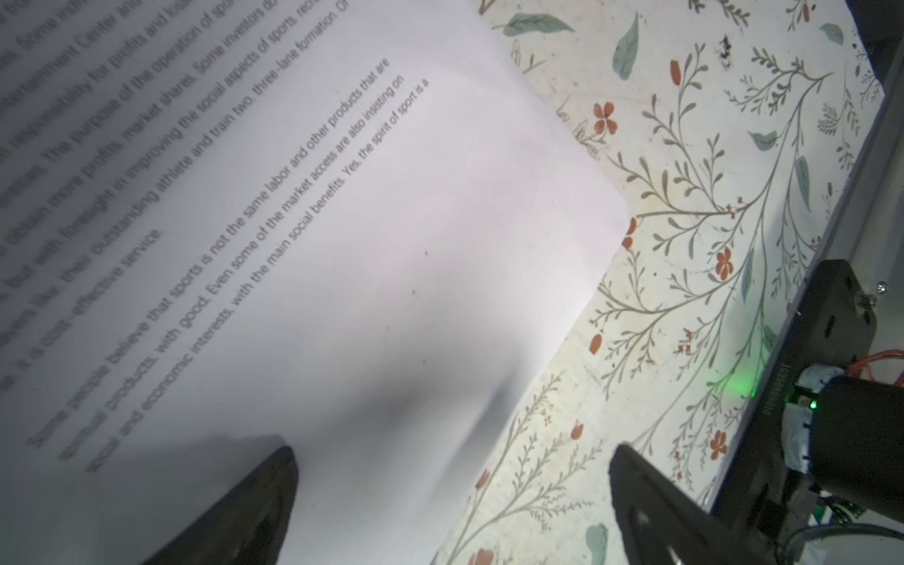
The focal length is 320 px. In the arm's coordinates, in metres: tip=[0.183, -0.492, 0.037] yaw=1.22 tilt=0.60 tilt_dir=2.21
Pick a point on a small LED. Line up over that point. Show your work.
Small LED: at (812, 404)
Where the gripper would land: (428, 436)
Error right in the image ≈ 0.215 m
Error up in the image ≈ -0.009 m, ignoring height (the point only appears above the landing spot because of the viewpoint)
Image right, in the arm's axes = (cos(yaw), sin(yaw)) = (cos(1.22), sin(1.22)) = (0.344, 0.939)
Image up, in the arm's axes = (-sin(yaw), cos(yaw)) = (-0.939, 0.344)
Move = error right · image right + error up · image up = 0.215 · (0.344, 0.939) + (-0.009) · (-0.939, 0.344) = (0.082, 0.199) m
New position = tip + move = (0.183, -0.492) + (0.082, 0.199) = (0.265, -0.293) m
Length of the move = √(0.082² + 0.199²) = 0.215 m
Lined up to begin with (within 0.02 m)? 0.215 ≥ 0.02, so no
